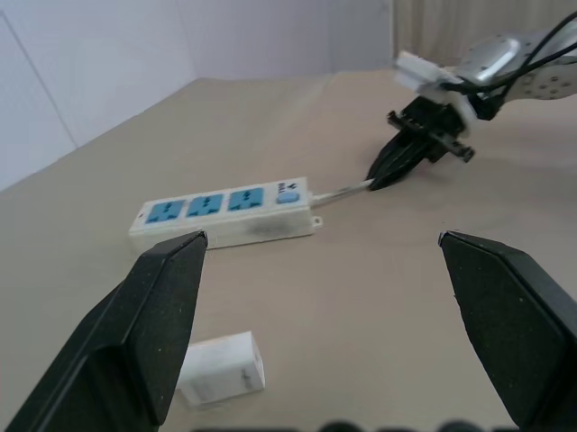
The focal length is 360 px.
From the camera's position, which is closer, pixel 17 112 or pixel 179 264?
pixel 179 264

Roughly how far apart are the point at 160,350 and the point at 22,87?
25.18 inches

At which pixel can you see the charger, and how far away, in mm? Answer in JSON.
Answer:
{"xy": [222, 369], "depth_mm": 194}

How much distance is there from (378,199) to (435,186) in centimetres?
5.9

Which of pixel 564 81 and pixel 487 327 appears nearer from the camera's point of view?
pixel 487 327

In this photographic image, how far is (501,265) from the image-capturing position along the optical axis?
0.242 feet

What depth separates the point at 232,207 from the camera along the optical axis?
0.328m

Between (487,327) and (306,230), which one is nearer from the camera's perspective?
(487,327)

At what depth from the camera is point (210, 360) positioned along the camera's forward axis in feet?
0.652

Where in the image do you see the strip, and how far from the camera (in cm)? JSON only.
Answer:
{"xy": [222, 211], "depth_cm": 32.6}

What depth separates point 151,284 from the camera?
68 millimetres

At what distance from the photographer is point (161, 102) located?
80.0 cm

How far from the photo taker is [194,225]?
32.0 cm

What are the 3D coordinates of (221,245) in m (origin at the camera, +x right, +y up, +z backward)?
(-0.062, -0.025, -0.328)

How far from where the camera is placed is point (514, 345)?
70 millimetres

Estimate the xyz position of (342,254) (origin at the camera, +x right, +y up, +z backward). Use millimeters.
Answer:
(44, -30, -297)

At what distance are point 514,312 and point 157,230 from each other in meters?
0.302

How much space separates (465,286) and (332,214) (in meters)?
0.252

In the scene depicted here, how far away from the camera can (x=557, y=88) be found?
1.034 feet
